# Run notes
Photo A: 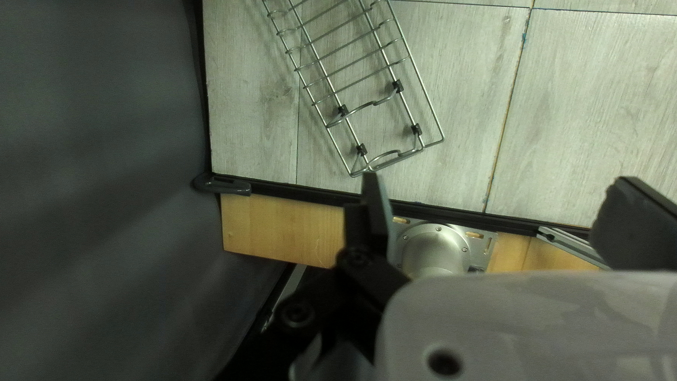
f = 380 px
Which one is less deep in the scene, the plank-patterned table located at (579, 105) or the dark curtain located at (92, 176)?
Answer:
the dark curtain
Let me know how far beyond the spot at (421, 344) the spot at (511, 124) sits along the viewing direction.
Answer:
479 millimeters
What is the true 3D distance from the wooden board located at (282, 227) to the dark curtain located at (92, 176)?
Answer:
328 millimeters
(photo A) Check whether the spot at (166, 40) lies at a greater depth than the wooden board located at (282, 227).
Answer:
no
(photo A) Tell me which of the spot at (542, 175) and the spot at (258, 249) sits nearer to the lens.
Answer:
the spot at (542, 175)
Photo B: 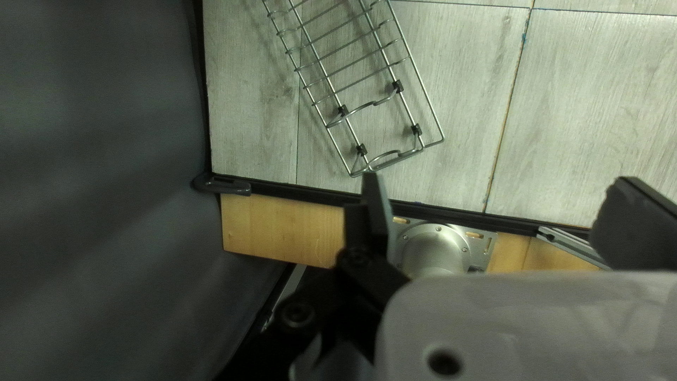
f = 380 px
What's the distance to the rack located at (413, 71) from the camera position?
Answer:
550 millimeters
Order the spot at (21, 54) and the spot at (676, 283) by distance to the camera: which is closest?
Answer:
the spot at (676, 283)
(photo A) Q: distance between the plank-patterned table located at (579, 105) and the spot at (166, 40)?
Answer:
593 millimeters
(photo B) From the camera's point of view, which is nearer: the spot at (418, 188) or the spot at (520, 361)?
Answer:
the spot at (520, 361)
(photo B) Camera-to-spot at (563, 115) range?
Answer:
529 millimeters
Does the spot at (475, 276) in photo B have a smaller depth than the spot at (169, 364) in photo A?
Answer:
yes
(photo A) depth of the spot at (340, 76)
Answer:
574 millimeters
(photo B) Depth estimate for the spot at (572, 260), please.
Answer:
600 millimeters
